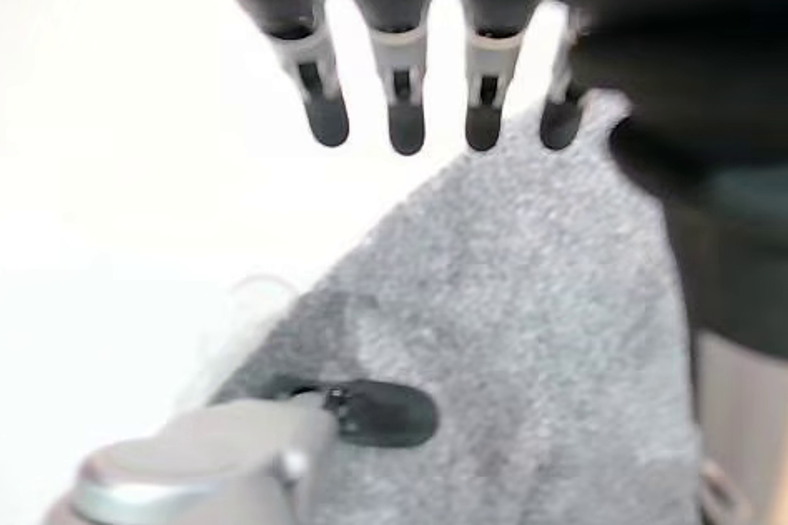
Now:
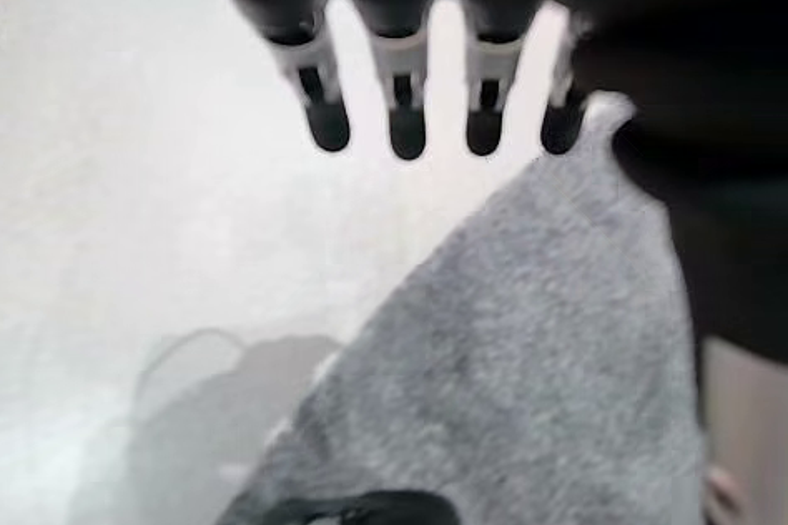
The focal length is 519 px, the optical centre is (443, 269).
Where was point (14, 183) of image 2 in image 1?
[57, 74]
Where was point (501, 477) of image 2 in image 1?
[481, 383]
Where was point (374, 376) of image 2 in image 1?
[370, 280]
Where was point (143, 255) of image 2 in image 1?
[169, 149]
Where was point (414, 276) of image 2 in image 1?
[417, 193]
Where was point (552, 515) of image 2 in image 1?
[527, 422]
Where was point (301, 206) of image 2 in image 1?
hidden
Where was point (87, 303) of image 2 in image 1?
[117, 188]
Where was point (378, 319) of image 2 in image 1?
[377, 229]
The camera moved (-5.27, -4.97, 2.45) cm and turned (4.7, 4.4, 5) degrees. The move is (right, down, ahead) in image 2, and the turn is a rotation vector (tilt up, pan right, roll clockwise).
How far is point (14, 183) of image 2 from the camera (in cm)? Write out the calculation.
Same point in image 1: (57, 74)
Lens distortion: small
Without the rotation = (57, 74) rotated by (-4.7, -4.4, -5) degrees = (-12, 147)
Disparity in y = 147 − 183 = -36 px
Pixels from centre = 147 − 269 = -122 px
Depth = (focal length × move down − pixels from centre × move ahead) ÷ disparity = (519 × (-4.97) − (-122) × 2.45) ÷ (-36) = (-2579.43 − (-298.9)) ÷ (-36) = -2280.53 ÷ (-36) = 63.3 cm
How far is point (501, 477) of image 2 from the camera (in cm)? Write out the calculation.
Same point in image 1: (481, 383)
Lens distortion: small
Without the rotation = (481, 383) rotated by (-4.7, -4.4, -5) degrees = (453, 426)
Disparity in y = 426 − 477 = -51 px
Pixels from centre = 426 − 269 = 157 px
Depth = (focal length × move down − pixels from centre × move ahead) ÷ disparity = (519 × (-4.97) − 157 × 2.45) ÷ (-51) = (-2579.43 − 384.65) ÷ (-51) = -2964.08 ÷ (-51) = 58.1 cm
